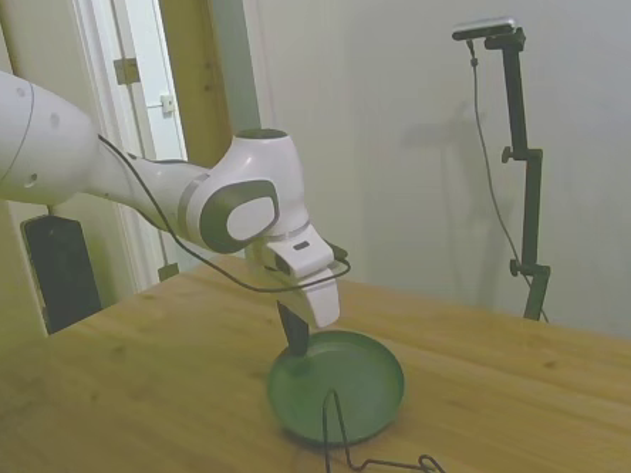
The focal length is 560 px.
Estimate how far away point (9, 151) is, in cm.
46.0
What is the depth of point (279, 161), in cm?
69.4
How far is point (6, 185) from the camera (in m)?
0.48
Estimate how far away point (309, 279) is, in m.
0.71
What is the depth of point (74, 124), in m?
0.51
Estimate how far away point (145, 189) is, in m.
0.70
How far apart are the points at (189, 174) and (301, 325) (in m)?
0.28
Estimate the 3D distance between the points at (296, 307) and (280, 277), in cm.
4.8
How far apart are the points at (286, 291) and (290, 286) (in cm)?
1.7
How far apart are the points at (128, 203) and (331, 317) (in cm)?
29.7
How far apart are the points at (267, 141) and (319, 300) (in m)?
0.21
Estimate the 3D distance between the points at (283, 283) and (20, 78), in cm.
42.5
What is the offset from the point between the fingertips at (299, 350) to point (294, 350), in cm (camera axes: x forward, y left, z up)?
-1.3, 0.6, 0.4
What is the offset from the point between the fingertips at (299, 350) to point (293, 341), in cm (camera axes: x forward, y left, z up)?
-1.9, 0.8, 1.8
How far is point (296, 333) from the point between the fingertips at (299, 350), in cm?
4.9
